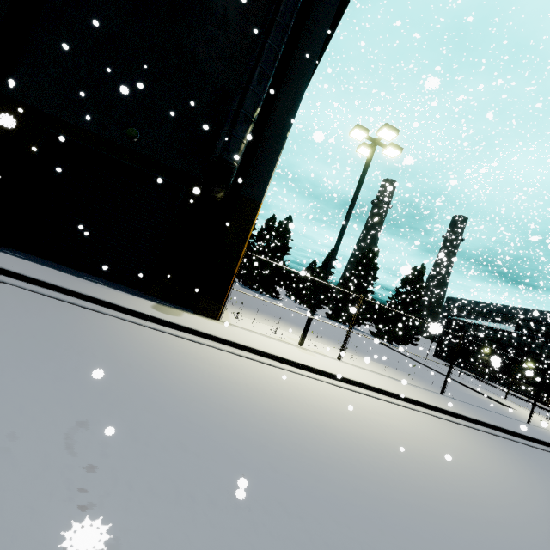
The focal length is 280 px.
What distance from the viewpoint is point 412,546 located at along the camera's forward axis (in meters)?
3.38

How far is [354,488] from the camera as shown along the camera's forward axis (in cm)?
407

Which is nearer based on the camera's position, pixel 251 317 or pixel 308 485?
pixel 308 485

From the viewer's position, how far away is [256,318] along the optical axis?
53.6ft

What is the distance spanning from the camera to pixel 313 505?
3426 millimetres

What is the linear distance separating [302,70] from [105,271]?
11090mm

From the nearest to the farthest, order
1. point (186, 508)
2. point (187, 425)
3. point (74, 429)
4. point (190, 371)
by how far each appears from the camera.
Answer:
1. point (186, 508)
2. point (74, 429)
3. point (187, 425)
4. point (190, 371)

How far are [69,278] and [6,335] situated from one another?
4.78 m

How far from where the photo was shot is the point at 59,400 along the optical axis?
142 inches

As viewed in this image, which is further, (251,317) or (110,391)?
(251,317)

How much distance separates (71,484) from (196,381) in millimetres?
3049

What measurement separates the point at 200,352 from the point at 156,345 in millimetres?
1166

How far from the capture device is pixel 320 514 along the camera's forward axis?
3336mm

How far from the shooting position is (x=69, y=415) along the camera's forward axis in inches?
133

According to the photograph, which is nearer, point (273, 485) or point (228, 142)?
point (273, 485)

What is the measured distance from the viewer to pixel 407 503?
165 inches

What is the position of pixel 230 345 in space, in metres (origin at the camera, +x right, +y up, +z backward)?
(-1.39, -2.22, -8.62)

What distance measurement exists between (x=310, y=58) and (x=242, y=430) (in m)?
13.1

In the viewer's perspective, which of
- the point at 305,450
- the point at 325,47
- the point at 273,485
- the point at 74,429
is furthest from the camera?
the point at 325,47

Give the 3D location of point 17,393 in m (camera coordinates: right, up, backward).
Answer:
(-3.22, -1.48, -3.44)

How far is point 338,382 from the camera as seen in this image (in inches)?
360

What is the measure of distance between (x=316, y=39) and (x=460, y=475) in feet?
48.6

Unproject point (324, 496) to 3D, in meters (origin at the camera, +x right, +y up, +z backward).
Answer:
(0.66, -2.95, -3.66)
